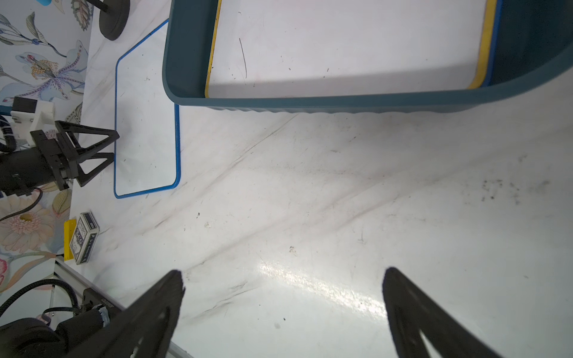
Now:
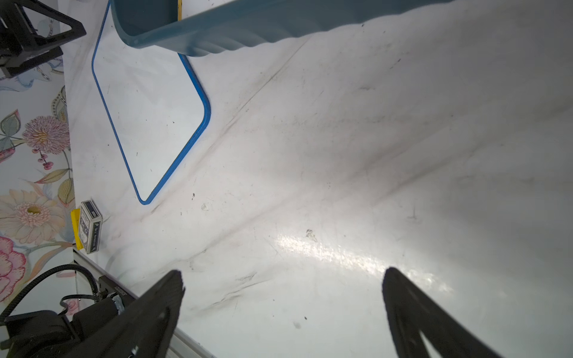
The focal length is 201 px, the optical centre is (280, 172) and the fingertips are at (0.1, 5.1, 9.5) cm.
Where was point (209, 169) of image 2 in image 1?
[215, 194]
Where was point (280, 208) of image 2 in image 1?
[271, 229]
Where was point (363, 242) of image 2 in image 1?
[329, 257]
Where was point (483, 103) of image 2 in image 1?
[401, 170]
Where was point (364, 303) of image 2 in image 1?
[328, 304]
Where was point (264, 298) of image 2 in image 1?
[252, 304]
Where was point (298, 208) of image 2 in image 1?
[284, 230]
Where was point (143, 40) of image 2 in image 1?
[188, 102]
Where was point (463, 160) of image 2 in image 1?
[389, 204]
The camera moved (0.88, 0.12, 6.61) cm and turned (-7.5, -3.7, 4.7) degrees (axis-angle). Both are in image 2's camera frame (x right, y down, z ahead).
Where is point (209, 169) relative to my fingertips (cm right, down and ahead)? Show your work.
Same point in image 1: (215, 194)
Lens distortion: small
Corrected for the turn = (215, 194) rotated by (7.5, 3.7, -4.7) degrees = (230, 172)
Shift in x = 230 - 209 = 21 px
Pixels from centre = 230 - 280 = -50 px
Depth = (focal length * move right - pixels from centre * move ahead) / shift = (201 * 0.88 - (-50) * 6.61) / 21 = (176.88 - (-330.5)) / 21 = 507.38 / 21 = 24.2 cm
Right of the camera = (x - centre x) * depth / focal length = (209 - 280) * 24.2 / 201 = -8.5 cm
Down from the camera = (y - centre y) * depth / focal length = (169 - 172) * 24.2 / 201 = -0.4 cm
From the fingertips = (right, down, depth) - fingertips = (-8.5, -0.4, 24.2) - (0.1, 5.1, 9.5) = (-8.6, -5.5, 14.7) cm
If I closed now, would that point be between the fingertips? no
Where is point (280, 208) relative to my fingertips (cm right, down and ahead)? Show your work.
Same point in image 1: (271, 229)
Lens distortion: small
Corrected for the turn = (271, 229) rotated by (7.5, 3.7, -4.7) degrees = (288, 201)
Shift in x = 288 - 280 = 8 px, too small to triangulate
Depth by eye ~ 18.9 cm
Right of the camera ~ 0.0 cm
Down from the camera ~ 3.2 cm
From the fingertips = (right, down, depth) - fingertips = (0.0, 3.2, 18.9) - (0.1, 5.1, 9.5) = (-0.1, -1.9, 9.4) cm
If I closed now, would that point be between the fingertips? no
